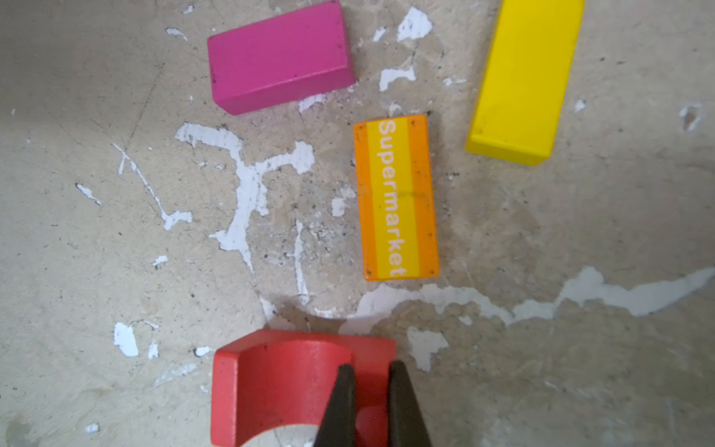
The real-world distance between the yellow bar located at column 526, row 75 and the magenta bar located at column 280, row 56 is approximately 9.5 cm.
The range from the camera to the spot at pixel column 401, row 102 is 12.2 cm.
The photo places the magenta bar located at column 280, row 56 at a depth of 11.7 cm.
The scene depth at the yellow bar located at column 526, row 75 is 9.9 cm.
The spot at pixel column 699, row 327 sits 9.8 cm from the camera.
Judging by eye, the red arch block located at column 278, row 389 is 10.5 cm from the camera.
